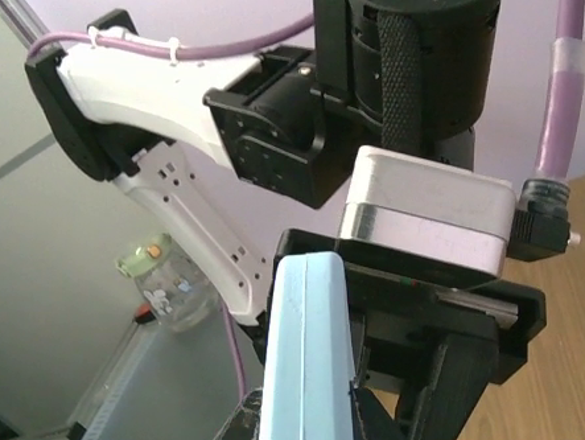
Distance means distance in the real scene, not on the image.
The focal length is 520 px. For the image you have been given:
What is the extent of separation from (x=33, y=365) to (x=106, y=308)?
0.31 meters

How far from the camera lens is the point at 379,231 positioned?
0.12 metres

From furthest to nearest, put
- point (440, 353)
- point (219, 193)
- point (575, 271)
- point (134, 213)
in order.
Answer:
1. point (134, 213)
2. point (219, 193)
3. point (575, 271)
4. point (440, 353)

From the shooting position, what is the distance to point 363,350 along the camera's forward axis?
0.566 ft

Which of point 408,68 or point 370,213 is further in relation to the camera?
point 408,68

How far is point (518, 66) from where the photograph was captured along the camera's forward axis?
662 millimetres

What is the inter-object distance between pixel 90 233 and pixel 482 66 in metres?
0.94

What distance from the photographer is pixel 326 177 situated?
267 mm

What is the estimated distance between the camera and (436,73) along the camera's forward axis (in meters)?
0.19

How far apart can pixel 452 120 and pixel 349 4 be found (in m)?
0.06

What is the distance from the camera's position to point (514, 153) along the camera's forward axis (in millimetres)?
720

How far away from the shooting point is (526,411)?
0.44 meters

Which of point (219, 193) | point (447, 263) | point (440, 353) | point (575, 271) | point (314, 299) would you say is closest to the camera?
point (314, 299)

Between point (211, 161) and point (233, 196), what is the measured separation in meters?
0.07

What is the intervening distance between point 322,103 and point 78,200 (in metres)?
0.83

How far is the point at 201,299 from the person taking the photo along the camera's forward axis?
89.8 centimetres

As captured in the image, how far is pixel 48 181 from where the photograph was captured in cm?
96.3

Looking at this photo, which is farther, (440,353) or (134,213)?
(134,213)

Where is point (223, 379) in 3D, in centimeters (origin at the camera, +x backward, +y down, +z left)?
(-74.2, 23.1, 9.9)

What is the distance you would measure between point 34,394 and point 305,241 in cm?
135.4

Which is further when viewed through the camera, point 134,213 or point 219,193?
point 134,213

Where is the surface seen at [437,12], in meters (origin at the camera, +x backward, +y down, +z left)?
(-0.175, -0.070, -0.049)

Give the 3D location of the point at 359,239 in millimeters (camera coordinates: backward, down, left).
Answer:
(-124, 5, -16)
